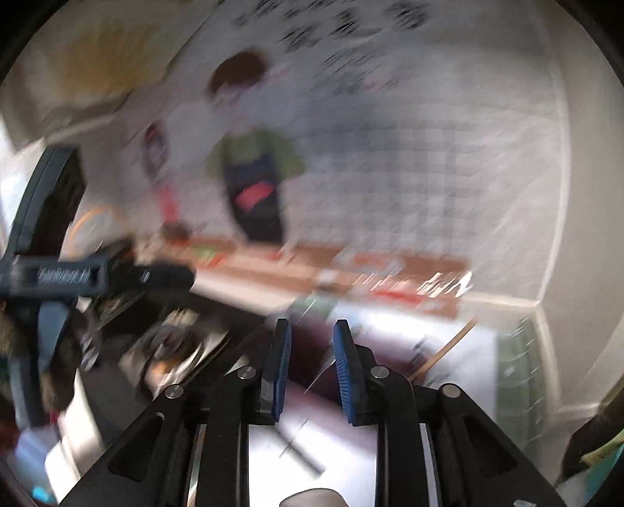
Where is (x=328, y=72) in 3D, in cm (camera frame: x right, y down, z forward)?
(2.5, -28.3, 26.9)

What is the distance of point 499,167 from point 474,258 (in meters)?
0.141

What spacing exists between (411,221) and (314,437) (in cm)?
32.1

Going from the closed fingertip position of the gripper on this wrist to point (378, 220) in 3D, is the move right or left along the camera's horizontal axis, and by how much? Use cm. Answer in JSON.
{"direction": "right", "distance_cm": 10.2}

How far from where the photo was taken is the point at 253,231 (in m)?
0.500

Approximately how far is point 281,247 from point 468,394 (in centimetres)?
41.8

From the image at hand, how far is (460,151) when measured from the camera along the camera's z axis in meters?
0.245

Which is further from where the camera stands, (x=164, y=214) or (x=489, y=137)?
(x=164, y=214)

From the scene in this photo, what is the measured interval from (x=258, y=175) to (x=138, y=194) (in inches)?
26.23

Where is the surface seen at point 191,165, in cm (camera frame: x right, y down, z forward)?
(-29.6, -24.5, 50.4)

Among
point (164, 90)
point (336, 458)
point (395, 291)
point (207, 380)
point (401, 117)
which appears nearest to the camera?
point (336, 458)

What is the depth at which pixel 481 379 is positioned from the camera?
9.60 inches

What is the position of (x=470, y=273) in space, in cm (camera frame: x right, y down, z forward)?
(24.7, 1.3, 31.2)

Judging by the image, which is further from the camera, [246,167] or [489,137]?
[246,167]

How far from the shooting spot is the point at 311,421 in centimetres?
25.5

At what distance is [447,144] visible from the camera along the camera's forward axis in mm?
249

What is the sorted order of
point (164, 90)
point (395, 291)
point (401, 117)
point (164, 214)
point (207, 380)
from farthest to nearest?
point (164, 214)
point (164, 90)
point (395, 291)
point (207, 380)
point (401, 117)

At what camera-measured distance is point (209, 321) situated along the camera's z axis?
0.452 metres

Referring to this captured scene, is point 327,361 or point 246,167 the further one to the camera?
point 246,167

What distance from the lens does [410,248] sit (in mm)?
350

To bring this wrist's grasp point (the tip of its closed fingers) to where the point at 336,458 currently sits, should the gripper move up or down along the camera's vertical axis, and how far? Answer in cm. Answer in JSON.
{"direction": "down", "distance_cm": 18.1}

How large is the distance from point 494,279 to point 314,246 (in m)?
0.319

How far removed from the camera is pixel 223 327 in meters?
0.430

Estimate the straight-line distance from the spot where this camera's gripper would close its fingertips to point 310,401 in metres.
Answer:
0.210

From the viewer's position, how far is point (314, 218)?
41.1 centimetres

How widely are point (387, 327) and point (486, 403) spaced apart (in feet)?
0.692

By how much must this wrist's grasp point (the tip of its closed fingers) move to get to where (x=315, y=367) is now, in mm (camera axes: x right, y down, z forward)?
(6, 114, 203)
